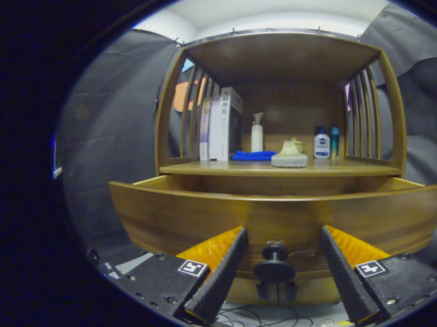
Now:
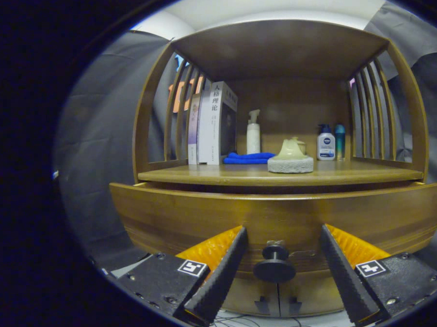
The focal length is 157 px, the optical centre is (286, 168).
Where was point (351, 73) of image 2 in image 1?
[346, 79]
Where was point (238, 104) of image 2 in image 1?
[243, 107]
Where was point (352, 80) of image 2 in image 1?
[347, 85]
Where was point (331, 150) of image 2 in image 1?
[326, 150]
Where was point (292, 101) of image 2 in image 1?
[292, 105]
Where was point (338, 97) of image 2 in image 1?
[334, 101]
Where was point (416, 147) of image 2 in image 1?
[396, 147]
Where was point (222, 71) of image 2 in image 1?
[229, 76]
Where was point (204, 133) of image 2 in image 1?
[215, 134]
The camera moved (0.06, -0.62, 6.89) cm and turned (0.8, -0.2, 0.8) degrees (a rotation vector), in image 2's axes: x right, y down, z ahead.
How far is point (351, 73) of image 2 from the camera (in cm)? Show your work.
In image 1: (346, 79)
Lens distortion: too large to triangulate
Depth ≈ 41.6 cm
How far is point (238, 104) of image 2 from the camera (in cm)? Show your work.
In image 1: (243, 107)
Lens distortion: too large to triangulate
Depth ≈ 51.5 cm
